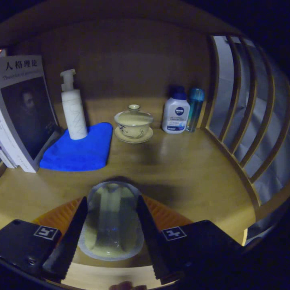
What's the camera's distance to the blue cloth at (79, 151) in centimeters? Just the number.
22.2

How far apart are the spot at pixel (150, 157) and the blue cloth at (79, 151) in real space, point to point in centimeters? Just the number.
13.7

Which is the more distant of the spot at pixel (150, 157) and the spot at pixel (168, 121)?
spot at pixel (168, 121)

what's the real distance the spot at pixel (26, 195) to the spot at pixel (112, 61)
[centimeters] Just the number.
34.5

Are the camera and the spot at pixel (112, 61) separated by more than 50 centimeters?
no

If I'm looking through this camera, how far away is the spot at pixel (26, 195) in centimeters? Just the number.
13.1

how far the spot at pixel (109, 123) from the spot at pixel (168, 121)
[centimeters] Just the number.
14.8

